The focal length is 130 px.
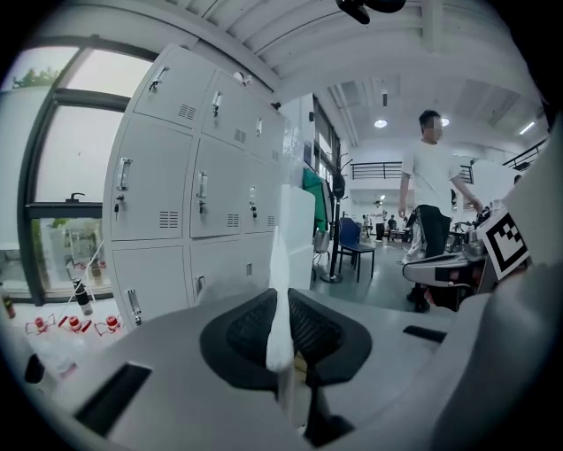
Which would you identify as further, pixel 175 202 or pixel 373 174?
pixel 373 174

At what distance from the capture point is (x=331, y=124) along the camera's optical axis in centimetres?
402.2

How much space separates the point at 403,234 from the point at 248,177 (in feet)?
22.206

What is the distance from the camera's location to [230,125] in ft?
1.835

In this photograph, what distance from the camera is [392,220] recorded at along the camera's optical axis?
4741mm

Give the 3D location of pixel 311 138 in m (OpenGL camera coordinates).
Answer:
(0.557, 1.621, -2.215)

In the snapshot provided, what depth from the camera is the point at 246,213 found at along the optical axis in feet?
2.349

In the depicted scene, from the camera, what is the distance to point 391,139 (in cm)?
408.2

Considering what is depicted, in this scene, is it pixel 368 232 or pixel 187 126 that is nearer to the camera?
pixel 187 126

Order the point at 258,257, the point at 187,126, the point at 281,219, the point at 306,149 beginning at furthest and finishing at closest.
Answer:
the point at 306,149
the point at 281,219
the point at 258,257
the point at 187,126

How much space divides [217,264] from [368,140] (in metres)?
6.879

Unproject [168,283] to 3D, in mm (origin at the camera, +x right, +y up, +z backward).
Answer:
(-449, -232, -417)

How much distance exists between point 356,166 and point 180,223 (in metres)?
6.375

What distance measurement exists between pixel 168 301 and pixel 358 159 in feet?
21.923

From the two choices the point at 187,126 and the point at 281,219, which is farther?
the point at 281,219

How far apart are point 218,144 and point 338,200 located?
145.7 centimetres

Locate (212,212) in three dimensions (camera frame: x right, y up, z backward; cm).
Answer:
(-30.6, 5.9, -55.8)

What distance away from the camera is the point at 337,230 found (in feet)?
5.365

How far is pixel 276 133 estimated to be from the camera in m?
0.840

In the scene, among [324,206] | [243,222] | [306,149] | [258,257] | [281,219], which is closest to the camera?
[243,222]

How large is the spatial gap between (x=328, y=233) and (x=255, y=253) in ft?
6.407

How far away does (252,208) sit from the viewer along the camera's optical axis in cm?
74.7

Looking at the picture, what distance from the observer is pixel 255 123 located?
68.0 cm
